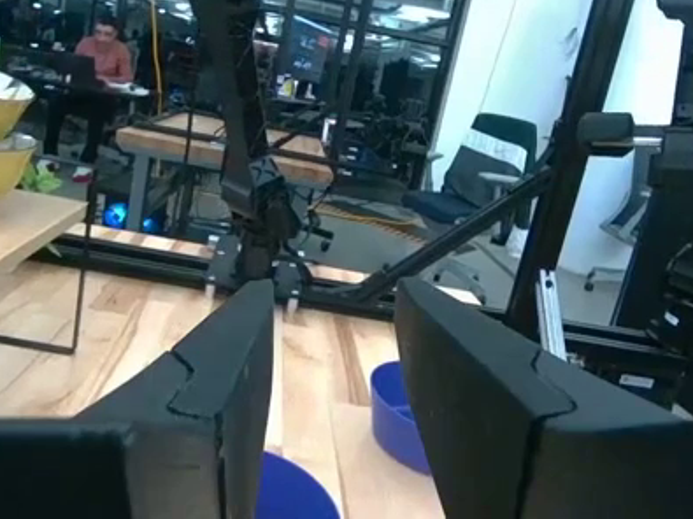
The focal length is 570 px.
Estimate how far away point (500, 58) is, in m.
3.930
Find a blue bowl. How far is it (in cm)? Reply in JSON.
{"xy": [392, 416], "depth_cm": 47.7}
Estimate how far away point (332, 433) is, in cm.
50.1
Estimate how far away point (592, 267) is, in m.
3.722
